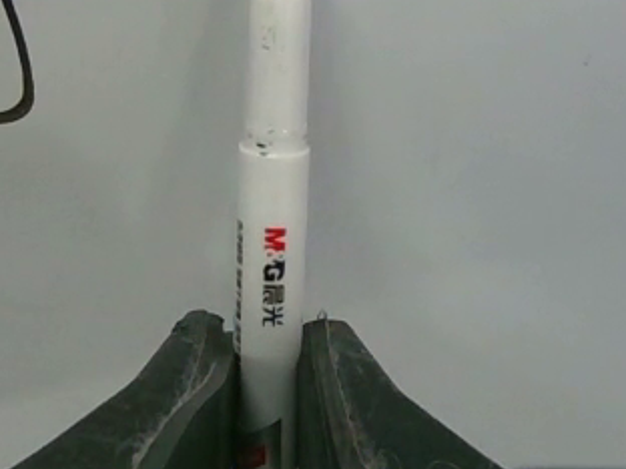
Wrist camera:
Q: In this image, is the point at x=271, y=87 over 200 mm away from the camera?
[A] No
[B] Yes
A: [A]
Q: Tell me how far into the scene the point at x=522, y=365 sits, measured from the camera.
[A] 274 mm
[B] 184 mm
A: [B]
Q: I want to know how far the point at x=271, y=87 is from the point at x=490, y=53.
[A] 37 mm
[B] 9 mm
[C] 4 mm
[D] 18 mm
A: [A]
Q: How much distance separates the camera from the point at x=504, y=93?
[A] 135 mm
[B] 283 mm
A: [A]
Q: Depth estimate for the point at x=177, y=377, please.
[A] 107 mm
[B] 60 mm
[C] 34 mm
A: [A]
